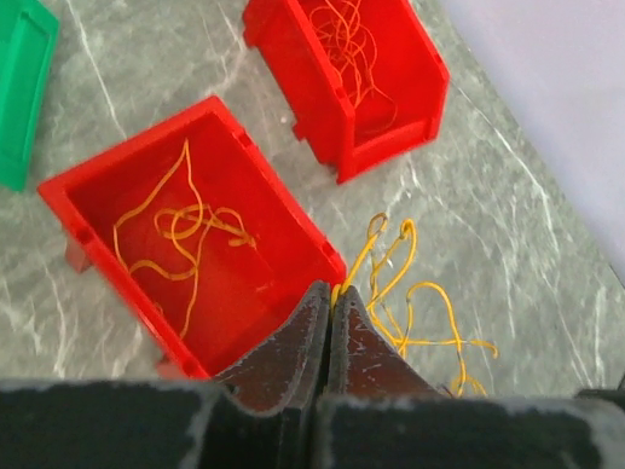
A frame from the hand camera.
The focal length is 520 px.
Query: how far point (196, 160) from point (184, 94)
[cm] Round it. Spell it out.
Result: Seven centimetres.
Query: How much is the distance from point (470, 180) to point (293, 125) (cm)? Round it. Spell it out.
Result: Twenty centimetres.
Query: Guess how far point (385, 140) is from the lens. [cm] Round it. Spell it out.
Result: Forty-three centimetres.
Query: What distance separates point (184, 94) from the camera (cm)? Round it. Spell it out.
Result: Forty-one centimetres.
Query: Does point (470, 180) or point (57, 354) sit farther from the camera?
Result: Point (470, 180).
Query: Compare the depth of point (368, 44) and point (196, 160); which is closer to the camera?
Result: Point (196, 160).
